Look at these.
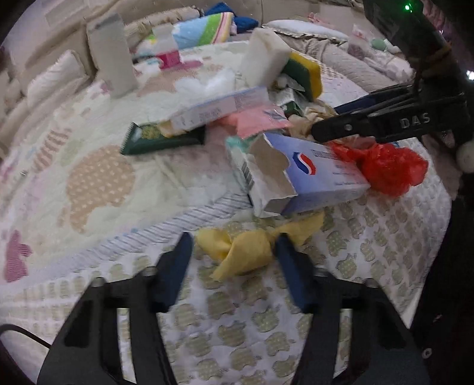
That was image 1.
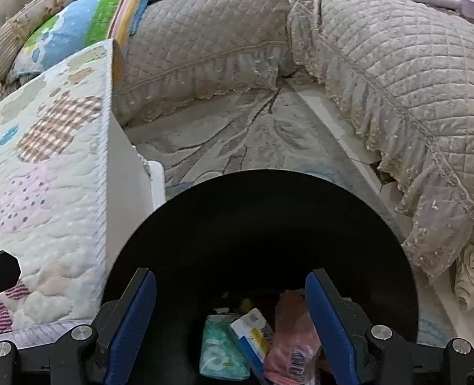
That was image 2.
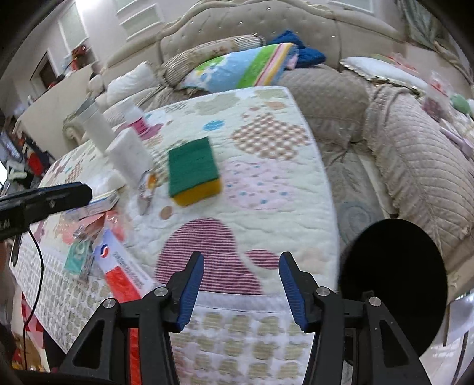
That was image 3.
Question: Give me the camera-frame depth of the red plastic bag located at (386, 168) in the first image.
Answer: approx. 0.12 metres

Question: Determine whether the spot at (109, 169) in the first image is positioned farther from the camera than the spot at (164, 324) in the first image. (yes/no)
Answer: yes

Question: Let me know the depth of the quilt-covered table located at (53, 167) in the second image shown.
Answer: approx. 0.25 metres

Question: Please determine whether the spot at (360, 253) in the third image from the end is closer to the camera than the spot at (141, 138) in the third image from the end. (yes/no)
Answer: yes

